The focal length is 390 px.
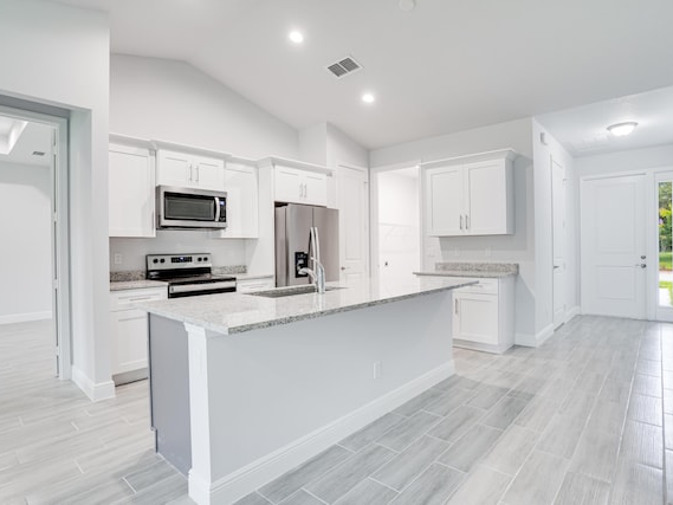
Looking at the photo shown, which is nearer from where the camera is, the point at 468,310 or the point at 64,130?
the point at 64,130

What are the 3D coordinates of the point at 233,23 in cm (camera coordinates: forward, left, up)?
(369, 97, 218)

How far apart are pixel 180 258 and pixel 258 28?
2466mm

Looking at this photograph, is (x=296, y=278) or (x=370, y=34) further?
(x=296, y=278)

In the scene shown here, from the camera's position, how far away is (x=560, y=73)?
3611 mm

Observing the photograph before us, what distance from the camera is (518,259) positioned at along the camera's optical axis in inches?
178

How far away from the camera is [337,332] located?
2391mm

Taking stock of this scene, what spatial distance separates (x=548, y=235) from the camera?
4.91m

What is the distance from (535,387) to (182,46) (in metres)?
4.68

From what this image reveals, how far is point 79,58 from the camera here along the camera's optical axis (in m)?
3.05

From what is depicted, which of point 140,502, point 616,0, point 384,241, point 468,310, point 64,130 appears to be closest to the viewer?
point 140,502

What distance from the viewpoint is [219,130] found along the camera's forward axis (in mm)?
4726

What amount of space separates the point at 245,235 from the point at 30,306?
461 cm

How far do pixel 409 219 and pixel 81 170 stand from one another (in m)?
6.13

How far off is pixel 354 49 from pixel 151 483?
3.78 m

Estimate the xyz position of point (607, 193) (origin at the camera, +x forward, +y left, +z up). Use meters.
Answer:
(6.15, -4.38, 0.96)

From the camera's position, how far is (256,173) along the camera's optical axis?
4758 mm

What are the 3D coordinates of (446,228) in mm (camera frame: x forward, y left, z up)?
(4828, -1384, 299)

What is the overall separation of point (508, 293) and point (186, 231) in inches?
146

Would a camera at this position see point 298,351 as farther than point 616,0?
No

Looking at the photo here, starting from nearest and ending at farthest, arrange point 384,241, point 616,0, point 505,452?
point 505,452
point 616,0
point 384,241

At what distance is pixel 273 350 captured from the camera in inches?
80.0

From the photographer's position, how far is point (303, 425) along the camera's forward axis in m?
2.19
